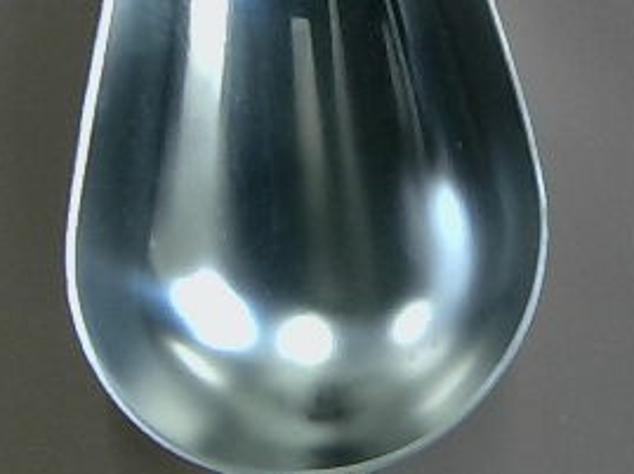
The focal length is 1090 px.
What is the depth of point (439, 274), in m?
0.247
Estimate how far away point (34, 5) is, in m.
0.272
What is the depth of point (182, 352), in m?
0.238
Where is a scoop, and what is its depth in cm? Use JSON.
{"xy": [309, 229], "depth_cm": 24.8}
